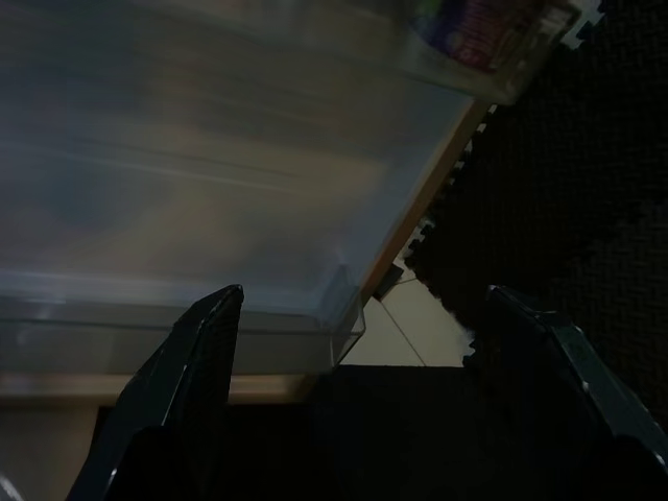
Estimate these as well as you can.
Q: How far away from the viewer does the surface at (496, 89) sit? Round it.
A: It's about 26 centimetres away.
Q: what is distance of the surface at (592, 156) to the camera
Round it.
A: It's roughly 87 centimetres from the lens.
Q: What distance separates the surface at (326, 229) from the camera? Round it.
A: 45 centimetres or so.
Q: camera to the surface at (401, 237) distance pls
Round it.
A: It's roughly 43 centimetres from the lens.
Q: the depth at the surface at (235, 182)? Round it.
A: It's about 38 centimetres away.
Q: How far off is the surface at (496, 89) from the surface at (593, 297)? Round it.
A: Roughly 76 centimetres in a straight line.
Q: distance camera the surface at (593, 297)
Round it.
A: Close to 85 centimetres.
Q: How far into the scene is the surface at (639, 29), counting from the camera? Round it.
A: Looks like 81 centimetres.
